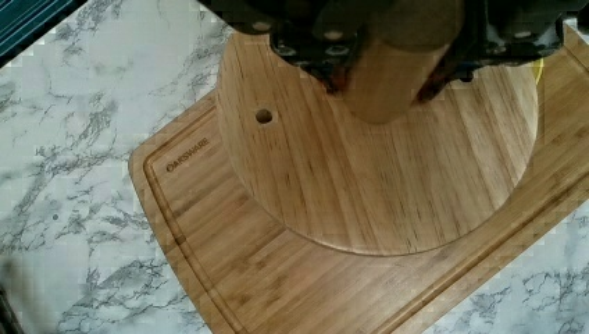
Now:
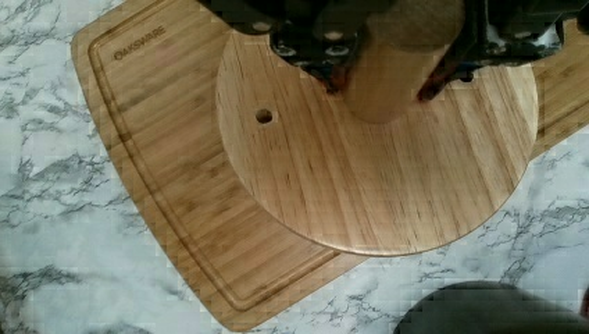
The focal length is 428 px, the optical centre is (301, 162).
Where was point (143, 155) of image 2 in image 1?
[197, 255]
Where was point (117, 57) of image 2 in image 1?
[169, 169]
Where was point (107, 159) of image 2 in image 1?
[165, 261]
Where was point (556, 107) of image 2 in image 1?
[576, 168]
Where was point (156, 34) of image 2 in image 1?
[201, 145]
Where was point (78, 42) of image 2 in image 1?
[134, 159]
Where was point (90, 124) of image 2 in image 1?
[148, 231]
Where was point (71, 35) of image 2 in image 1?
[127, 153]
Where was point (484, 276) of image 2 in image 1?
out of view
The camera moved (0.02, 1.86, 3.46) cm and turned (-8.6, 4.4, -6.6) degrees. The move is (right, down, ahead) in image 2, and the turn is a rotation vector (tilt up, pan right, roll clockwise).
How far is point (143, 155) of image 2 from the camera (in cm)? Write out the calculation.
In image 1: (197, 255)
Lens distortion: small
With the camera's turn undone = (197, 255) rotated by (8.6, -4.4, 6.6) degrees = (157, 176)
Shift in y = 176 − 155 = 21 px
Pixels from centre = 176 − 162 = 14 px
Depth = (focal length × move down − pixels from centre × move ahead) ÷ shift = (428 × 1.86 − 14 × 3.46) ÷ 21 = (796.08 − 48.44) ÷ 21 = 747.64 ÷ 21 = 35.6 cm
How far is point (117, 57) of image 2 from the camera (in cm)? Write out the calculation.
In image 1: (169, 169)
Lens distortion: small
With the camera's turn undone = (169, 169) rotated by (8.6, -4.4, 6.6) degrees = (134, 86)
Shift in y = 86 − 57 = 29 px
Pixels from centre = 86 − 162 = -76 px
Depth = (focal length × move down − pixels from centre × move ahead) ÷ shift = (428 × 1.86 − (-76) × 3.46) ÷ 29 = (796.08 − (-262.96)) ÷ 29 = 1059.04 ÷ 29 = 36.5 cm
